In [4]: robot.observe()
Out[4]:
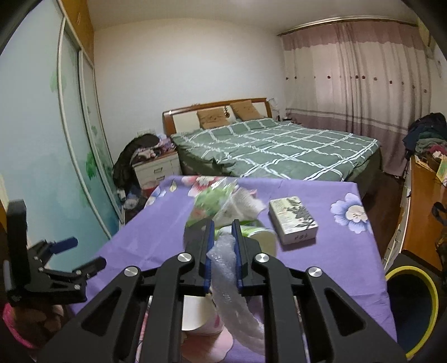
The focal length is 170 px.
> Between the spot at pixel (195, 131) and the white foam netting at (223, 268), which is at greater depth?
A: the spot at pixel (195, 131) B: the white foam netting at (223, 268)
A
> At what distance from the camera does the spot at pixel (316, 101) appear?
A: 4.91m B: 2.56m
B
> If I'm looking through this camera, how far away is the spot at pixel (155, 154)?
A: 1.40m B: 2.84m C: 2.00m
C
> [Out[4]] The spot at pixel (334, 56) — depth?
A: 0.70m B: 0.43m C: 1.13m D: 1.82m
D
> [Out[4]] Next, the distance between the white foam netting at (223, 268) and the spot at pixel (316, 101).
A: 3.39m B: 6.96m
A
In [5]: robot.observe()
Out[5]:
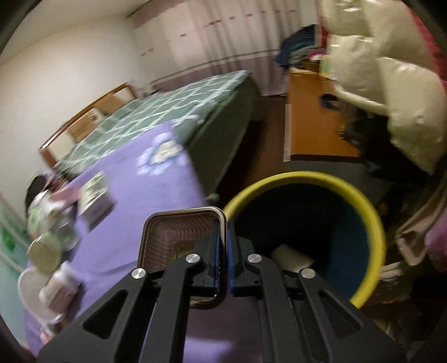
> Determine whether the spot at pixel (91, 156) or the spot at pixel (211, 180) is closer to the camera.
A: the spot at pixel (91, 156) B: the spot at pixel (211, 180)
B
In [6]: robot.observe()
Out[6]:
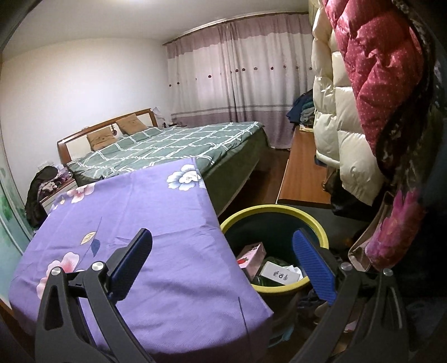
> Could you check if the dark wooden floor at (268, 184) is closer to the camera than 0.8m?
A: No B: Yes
A
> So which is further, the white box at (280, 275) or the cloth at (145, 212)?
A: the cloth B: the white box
A
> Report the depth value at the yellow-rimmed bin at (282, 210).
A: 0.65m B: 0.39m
B
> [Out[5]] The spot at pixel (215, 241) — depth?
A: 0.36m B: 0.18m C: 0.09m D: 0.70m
C
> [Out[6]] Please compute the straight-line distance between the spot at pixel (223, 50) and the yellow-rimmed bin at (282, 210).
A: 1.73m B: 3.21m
B
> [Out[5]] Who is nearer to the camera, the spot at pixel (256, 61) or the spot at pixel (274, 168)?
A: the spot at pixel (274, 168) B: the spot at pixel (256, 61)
A
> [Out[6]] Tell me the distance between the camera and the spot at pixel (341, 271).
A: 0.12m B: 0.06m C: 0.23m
B
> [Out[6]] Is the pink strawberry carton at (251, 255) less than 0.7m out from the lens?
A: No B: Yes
B
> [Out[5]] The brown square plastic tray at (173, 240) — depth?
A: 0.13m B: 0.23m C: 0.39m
A
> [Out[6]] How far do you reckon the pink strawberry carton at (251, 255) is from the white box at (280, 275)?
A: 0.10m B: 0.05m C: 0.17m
A
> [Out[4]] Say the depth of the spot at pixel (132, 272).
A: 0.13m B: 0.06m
B
